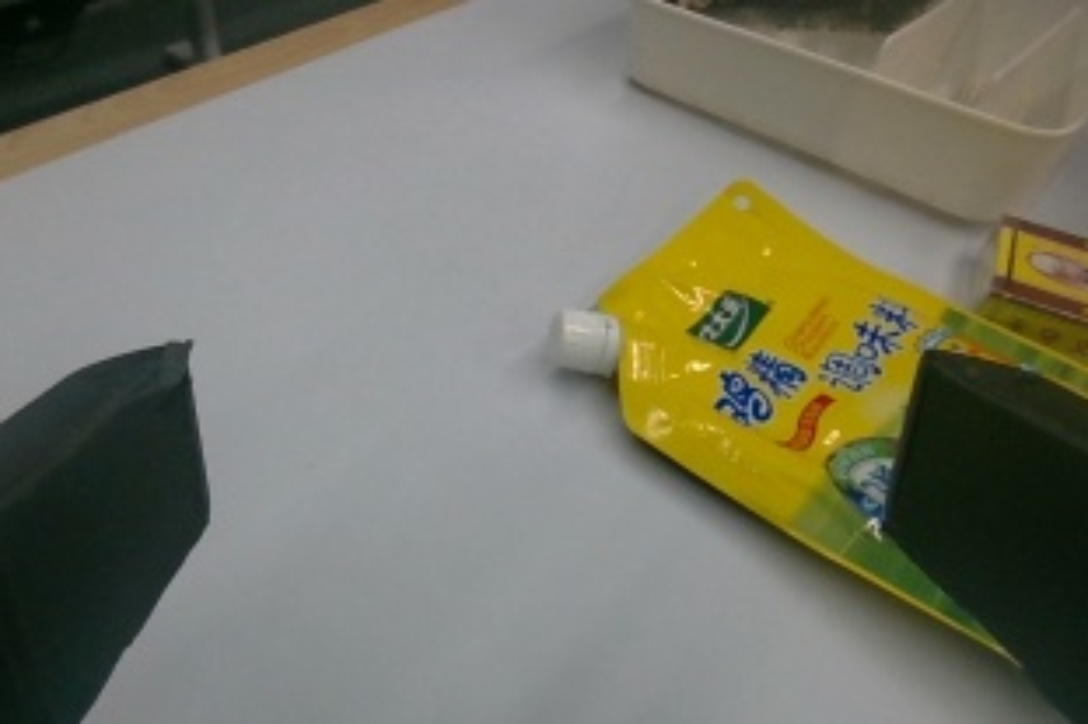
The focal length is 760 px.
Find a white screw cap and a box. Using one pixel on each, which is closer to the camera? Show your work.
White screw cap: at (585, 330), depth ≈ 25.4 cm
Box: at (869, 99), depth ≈ 33.8 cm
Compare the depths: 25.4 < 33.8
Closer to the camera: white screw cap
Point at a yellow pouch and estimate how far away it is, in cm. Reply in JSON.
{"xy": [771, 337], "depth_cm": 28.0}
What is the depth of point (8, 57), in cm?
177.0
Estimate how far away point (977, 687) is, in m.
0.204
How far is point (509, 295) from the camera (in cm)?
30.0
